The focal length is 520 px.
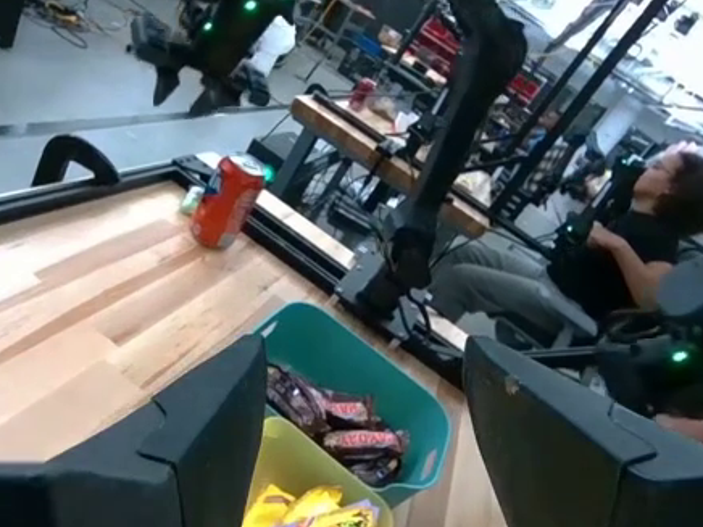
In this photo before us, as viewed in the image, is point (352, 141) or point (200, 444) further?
point (352, 141)

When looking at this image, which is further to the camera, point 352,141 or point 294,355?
point 352,141

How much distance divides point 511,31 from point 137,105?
3169 mm

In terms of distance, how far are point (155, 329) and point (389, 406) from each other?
25.6 cm

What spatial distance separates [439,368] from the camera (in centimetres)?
76.3

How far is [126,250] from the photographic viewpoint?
0.59 meters

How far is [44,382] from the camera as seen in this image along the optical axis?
1.321 feet

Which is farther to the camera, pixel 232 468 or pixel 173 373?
pixel 173 373

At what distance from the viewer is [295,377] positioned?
480 millimetres

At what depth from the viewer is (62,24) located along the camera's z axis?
140.74 inches

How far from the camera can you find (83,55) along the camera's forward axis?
3401 millimetres

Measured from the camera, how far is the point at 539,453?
0.08 metres

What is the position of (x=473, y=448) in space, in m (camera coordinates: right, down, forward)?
(0.153, 0.234, 0.662)

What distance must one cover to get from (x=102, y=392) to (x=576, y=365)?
0.58 m

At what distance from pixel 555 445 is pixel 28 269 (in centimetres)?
53.5

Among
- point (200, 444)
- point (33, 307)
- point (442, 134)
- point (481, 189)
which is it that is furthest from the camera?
point (481, 189)

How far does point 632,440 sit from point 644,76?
211.21 inches

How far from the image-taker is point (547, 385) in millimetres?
81

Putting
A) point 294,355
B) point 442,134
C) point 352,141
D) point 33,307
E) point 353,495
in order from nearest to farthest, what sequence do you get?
point 353,495 < point 33,307 < point 294,355 < point 442,134 < point 352,141

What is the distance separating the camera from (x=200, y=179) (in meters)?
0.82

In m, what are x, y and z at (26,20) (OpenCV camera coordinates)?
(-2.154, -1.615, 3.342)

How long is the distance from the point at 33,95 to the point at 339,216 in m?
1.71

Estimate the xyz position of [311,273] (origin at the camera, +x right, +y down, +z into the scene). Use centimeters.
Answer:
(-6.0, 1.5, 78.1)
